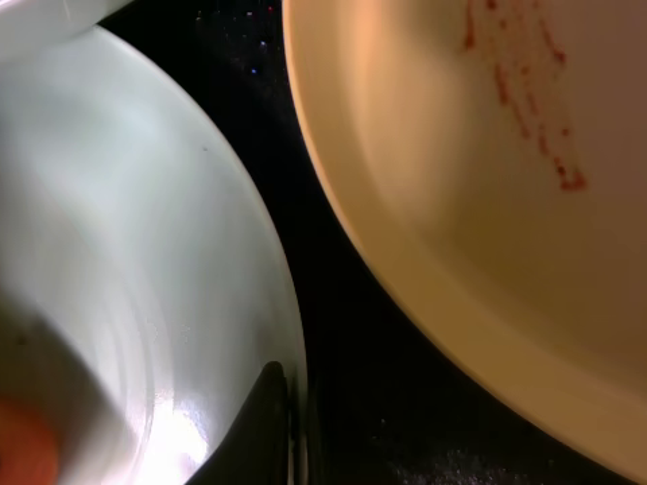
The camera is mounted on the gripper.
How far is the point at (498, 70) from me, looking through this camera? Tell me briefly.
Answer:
Approximately 93 mm.
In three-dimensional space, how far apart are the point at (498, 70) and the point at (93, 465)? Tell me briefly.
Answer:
130 mm
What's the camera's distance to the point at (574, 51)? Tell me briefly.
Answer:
Around 92 mm.
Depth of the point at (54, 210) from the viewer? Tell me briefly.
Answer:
Roughly 104 mm from the viewpoint.
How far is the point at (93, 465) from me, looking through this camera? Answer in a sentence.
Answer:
Its depth is about 103 mm.
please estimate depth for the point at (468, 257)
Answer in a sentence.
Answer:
It's 93 mm away.
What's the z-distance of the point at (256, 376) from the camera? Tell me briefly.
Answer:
98 mm or so.
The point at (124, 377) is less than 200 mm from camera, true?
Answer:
Yes
